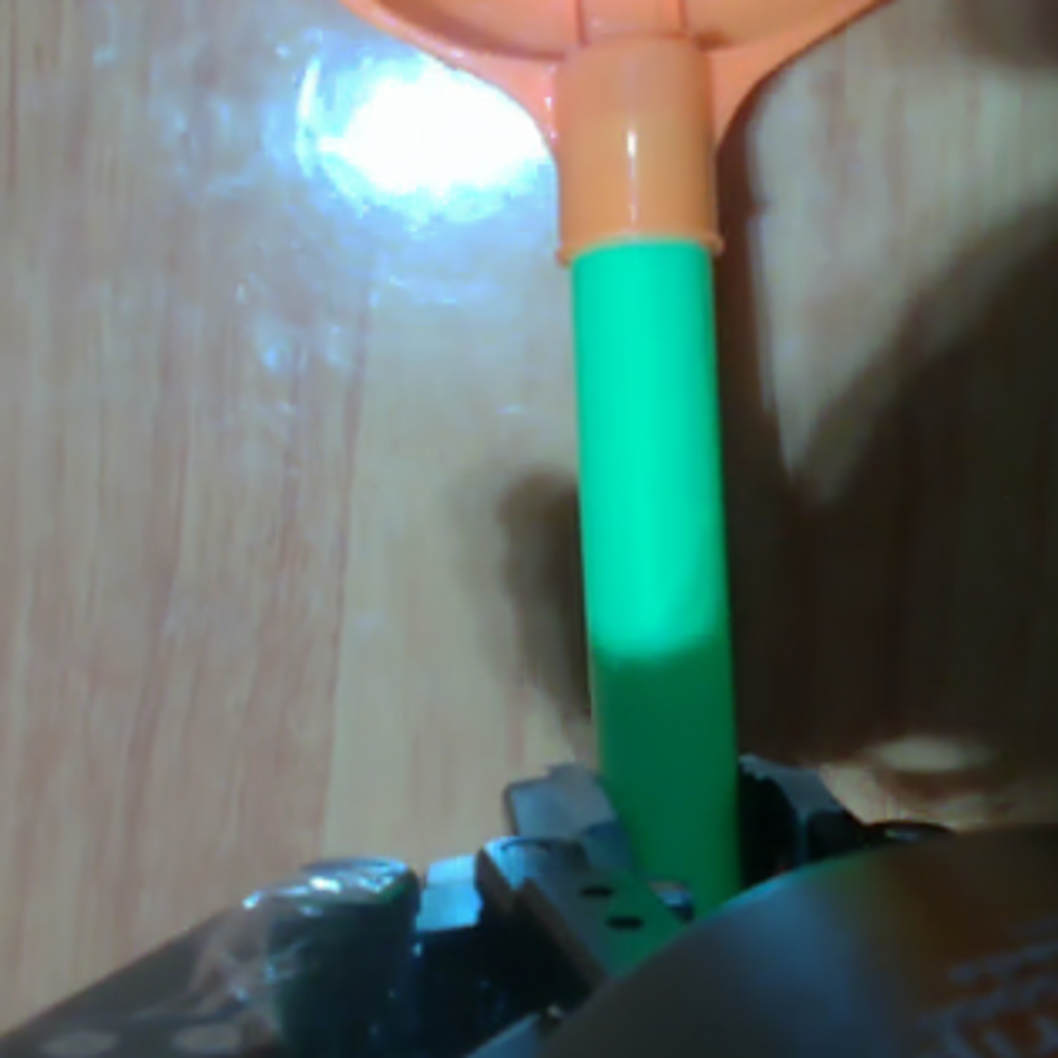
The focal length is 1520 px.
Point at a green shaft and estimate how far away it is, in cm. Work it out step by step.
Pixel: (639, 280)
Endpoints: (638, 242), (672, 879)
Size in pixels = sqrt((672 - 638)**2 + (879 - 242)**2) = 638 px
True size ~ 7.6 cm
Distance = focal length * true size / size in pixels = 1520 * 7.6 / 638 = 18.1 cm
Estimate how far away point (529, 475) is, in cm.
26.1
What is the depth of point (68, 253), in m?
0.27
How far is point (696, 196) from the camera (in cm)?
18.9
